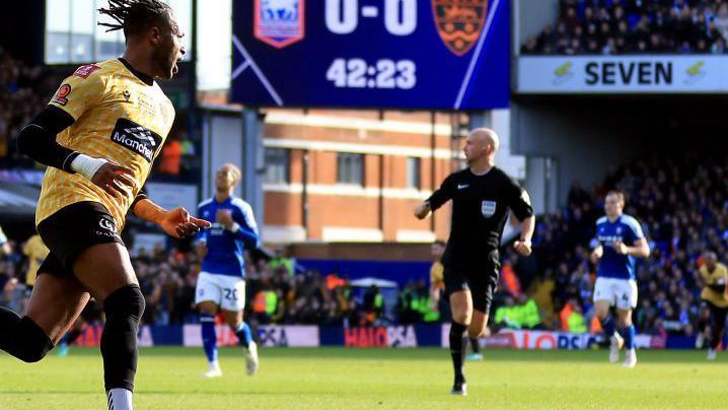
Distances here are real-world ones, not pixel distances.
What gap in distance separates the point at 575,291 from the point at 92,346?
38.8 ft

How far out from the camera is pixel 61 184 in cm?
866

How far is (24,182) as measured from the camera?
4437cm

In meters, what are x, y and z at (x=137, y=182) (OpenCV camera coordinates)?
(-1.15, -0.12, 8.89)

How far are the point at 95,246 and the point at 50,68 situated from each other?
43.0 m

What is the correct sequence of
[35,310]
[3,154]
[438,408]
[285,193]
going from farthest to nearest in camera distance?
[285,193] > [3,154] > [438,408] > [35,310]

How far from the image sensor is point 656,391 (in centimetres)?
1749

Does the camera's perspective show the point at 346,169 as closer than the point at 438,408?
No

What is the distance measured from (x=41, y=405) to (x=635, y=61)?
31441 mm

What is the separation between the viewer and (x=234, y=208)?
19362mm

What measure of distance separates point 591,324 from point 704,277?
7556 mm

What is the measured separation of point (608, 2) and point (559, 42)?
207cm

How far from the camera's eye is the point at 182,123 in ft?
172

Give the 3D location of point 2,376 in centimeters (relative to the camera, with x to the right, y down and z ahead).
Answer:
(-399, 189, 1935)

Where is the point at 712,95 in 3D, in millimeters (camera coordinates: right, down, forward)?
(8750, -2741, 44469)

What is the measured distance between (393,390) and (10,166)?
2929cm

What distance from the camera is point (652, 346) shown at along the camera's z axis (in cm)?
3754

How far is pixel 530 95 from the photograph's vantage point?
4579 centimetres

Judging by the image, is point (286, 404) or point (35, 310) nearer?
point (35, 310)

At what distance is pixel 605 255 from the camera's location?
83.7ft

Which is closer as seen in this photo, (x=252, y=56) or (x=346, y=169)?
(x=252, y=56)

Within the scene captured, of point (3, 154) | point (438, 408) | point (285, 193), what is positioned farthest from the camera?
point (285, 193)

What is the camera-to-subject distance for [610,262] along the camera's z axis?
83.4ft
